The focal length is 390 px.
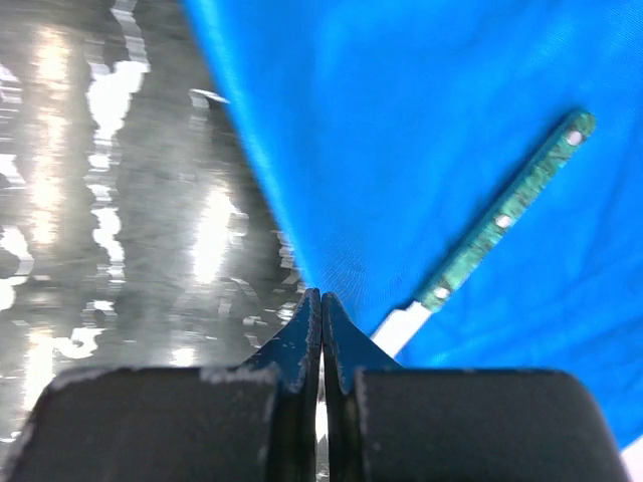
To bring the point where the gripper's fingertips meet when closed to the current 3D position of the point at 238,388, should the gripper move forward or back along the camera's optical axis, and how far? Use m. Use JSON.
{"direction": "back", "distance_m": 0.116}

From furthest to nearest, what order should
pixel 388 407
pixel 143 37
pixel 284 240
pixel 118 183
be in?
pixel 284 240, pixel 118 183, pixel 143 37, pixel 388 407

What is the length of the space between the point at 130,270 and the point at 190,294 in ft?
0.096

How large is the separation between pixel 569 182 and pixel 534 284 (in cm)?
5.9

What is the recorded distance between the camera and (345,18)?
142 millimetres

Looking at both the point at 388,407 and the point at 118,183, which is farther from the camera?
the point at 118,183

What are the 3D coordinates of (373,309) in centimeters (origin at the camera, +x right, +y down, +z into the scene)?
(2.5, 3.4, 20.5)

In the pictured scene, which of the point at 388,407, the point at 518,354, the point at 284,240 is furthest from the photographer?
the point at 518,354

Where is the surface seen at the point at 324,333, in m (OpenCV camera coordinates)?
(0.000, 0.022, 0.098)

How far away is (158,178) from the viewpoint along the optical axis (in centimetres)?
16.2

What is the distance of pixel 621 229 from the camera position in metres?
0.206

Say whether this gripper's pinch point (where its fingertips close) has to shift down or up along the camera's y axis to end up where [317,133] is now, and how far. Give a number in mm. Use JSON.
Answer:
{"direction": "up", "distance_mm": 64}

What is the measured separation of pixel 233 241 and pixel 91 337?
89 mm

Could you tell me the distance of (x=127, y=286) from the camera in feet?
0.600

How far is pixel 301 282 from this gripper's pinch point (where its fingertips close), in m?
0.047

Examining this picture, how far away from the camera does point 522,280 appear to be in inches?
8.38

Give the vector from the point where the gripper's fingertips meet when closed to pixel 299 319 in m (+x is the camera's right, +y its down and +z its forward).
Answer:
(-0.005, 0.001, -0.042)

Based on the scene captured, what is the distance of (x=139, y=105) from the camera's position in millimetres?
148

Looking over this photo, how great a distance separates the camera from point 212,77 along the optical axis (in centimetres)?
14.7

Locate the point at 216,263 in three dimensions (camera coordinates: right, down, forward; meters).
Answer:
(-0.051, 0.009, 0.184)

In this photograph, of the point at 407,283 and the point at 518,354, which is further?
the point at 518,354

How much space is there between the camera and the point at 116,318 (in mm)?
190

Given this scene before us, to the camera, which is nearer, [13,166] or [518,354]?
[13,166]

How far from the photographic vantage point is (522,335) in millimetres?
233

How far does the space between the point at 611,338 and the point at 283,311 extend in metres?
0.207

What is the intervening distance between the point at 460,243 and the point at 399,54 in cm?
9.3

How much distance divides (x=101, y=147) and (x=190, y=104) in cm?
3.9
